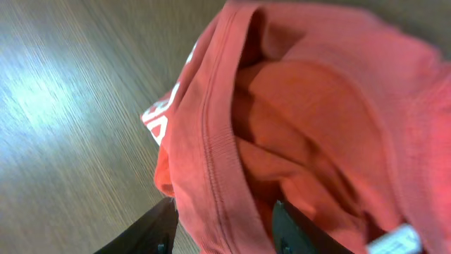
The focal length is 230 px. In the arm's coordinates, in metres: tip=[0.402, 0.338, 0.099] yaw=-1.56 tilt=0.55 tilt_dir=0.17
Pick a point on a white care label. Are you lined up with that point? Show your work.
White care label: at (402, 242)
Where the gripper would land: (225, 204)
Offset right in the picture ≈ 0.093 m
Offset up in the picture ≈ -0.023 m
Picture right, in the arm's axes = (cos(yaw), sin(yaw)) = (cos(-1.56), sin(-1.56)) = (0.011, -1.000)
Picture up, in the arm's axes = (-sin(yaw), cos(yaw)) = (1.000, 0.011)
Move = offset right × picture right + offset up × picture up = 0.093 × (0.011, -1.000) + (-0.023) × (1.000, 0.011) = (-0.022, -0.093) m
Goal = tip + move = (0.402, 0.338) + (-0.022, -0.093) = (0.380, 0.245) m
Distance to move = √((-0.022)² + (-0.093)²) = 0.096 m
Lined up (within 0.02 m)? 0.096 ≥ 0.02, so no
